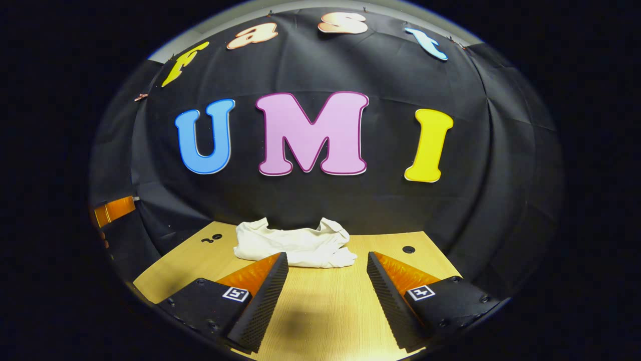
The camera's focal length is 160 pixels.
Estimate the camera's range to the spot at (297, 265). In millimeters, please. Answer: ~486 millimeters.
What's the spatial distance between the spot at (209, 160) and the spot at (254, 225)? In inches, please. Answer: ~13.9 inches.
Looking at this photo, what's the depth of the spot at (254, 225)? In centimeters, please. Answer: ~61.5 centimeters.
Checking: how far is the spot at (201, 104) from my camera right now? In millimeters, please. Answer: ~418 millimeters.
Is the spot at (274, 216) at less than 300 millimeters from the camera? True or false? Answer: False.
